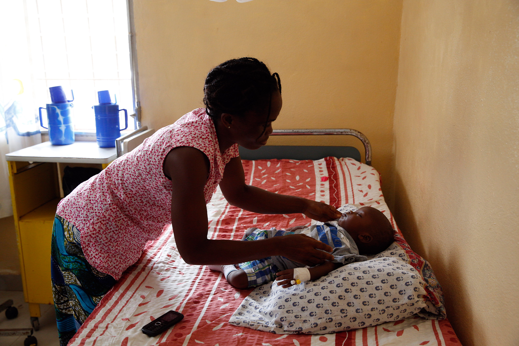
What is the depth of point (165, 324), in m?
1.232
